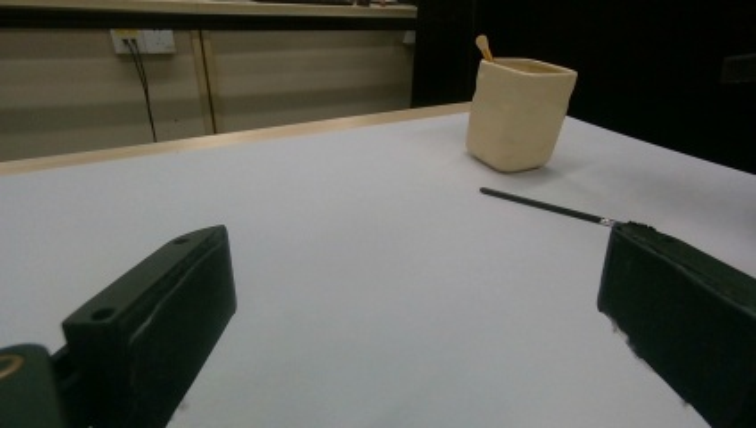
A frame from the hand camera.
A gripper closing on the cup near (523,86) needs an opening of about 9.8 cm.
